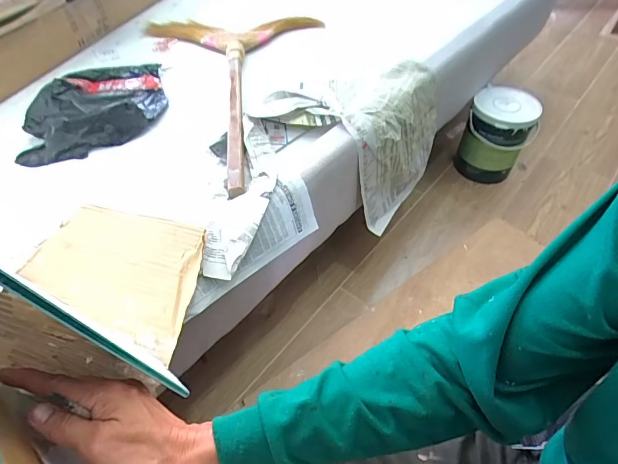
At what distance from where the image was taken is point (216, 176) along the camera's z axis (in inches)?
24.74

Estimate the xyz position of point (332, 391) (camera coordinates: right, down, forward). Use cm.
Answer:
(1.9, 13.1, 32.2)

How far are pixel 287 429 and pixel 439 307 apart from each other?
64.6cm

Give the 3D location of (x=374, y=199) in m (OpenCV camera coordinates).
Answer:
(0.127, -0.063, 0.766)

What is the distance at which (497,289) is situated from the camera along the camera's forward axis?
1.119 ft

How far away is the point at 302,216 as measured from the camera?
58.9 cm

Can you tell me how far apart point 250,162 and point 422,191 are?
594 millimetres

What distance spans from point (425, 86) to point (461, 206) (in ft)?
1.347

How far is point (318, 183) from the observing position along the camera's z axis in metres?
0.616

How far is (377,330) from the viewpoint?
2.732 feet

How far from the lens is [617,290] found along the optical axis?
0.248m

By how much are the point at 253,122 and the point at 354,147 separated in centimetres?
17.1

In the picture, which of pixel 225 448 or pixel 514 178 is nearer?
pixel 225 448

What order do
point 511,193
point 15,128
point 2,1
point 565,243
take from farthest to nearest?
point 511,193 → point 2,1 → point 15,128 → point 565,243

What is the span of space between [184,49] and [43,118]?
352 millimetres

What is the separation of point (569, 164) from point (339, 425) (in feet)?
3.654

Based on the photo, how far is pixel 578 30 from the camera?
1.459 meters

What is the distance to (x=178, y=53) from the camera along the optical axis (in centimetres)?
90.8

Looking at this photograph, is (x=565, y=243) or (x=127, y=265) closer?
(x=565, y=243)

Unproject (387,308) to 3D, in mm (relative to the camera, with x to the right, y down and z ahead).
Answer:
(173, 167, 866)

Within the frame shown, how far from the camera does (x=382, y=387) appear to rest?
1.057 ft

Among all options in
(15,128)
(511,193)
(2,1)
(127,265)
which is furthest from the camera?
(511,193)

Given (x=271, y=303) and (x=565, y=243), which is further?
(x=271, y=303)
